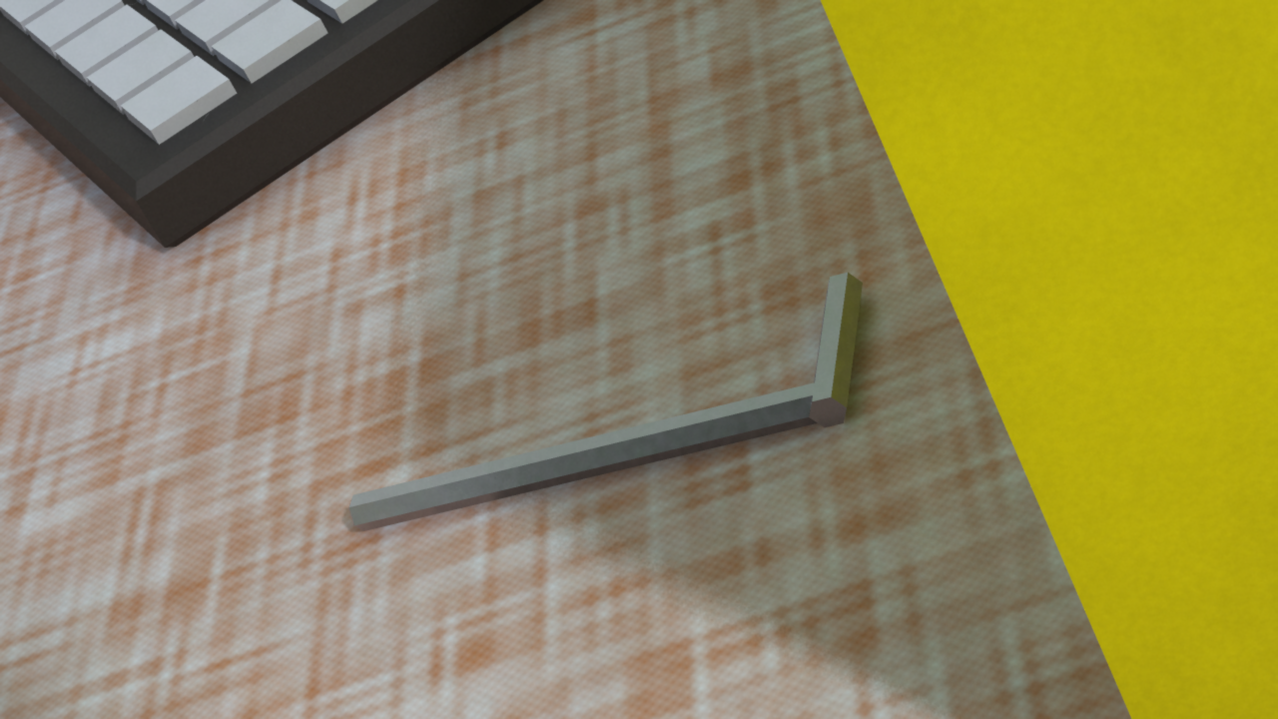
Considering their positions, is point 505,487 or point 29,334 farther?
point 29,334

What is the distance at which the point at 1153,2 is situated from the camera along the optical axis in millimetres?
240

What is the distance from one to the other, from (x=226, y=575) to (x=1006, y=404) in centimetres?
16.9

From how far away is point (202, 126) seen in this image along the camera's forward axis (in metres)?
0.488

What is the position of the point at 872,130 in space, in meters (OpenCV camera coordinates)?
(0.034, -0.034, 0.428)

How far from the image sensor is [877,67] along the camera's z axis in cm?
24.4

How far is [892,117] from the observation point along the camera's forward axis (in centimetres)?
24.6

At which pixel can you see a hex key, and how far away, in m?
(641,438), 0.381 m

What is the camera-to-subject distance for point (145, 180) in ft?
1.581

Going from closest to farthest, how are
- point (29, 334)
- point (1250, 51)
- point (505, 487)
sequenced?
point (1250, 51) → point (505, 487) → point (29, 334)

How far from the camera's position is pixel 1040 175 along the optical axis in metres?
0.250

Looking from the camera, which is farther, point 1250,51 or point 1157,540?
point 1157,540

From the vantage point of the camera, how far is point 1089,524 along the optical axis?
0.272m

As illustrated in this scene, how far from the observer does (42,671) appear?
1.324 feet

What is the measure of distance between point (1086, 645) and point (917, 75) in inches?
3.94

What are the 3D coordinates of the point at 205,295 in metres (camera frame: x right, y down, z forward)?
(-0.071, -0.011, 0.471)
